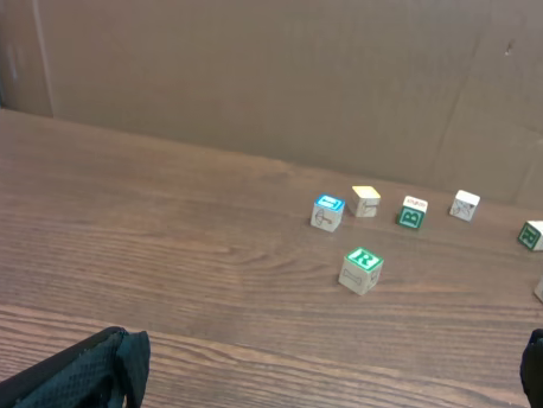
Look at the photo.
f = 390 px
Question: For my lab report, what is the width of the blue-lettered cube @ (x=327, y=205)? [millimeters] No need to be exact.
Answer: 36

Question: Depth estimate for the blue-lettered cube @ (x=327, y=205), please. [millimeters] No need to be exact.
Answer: 450

